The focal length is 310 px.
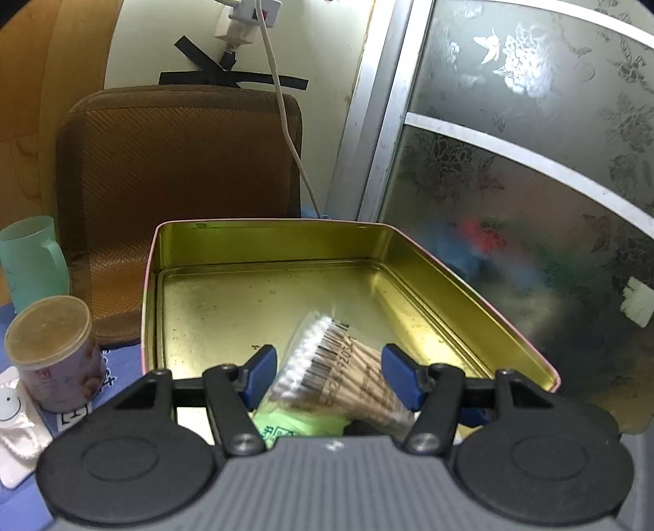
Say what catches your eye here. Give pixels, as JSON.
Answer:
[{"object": "cotton swab packet", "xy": [339, 368]}, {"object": "open tin", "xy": [429, 253]}]

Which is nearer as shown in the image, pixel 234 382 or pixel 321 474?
pixel 321 474

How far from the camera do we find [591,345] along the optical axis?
12.44 inches

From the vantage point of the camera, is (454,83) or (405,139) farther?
(405,139)

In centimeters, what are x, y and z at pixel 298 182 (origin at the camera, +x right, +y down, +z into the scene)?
(-6.1, -16.3, 48.8)

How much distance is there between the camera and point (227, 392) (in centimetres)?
8.1

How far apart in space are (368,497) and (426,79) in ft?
1.831

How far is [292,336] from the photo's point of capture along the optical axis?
285mm

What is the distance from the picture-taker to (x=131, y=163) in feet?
0.935

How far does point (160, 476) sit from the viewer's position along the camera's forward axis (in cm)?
4.4

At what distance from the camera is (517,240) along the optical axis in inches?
15.21

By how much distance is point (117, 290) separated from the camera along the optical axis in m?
0.276

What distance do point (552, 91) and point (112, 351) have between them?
1.975ft

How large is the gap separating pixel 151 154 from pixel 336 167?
34.5cm

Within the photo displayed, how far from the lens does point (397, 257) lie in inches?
16.13

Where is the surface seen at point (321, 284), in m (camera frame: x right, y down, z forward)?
(-0.017, 0.004, 0.375)

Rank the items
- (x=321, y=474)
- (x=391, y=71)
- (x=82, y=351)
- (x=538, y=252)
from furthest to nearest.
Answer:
(x=391, y=71) → (x=538, y=252) → (x=82, y=351) → (x=321, y=474)

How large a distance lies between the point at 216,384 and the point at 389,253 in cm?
36.4
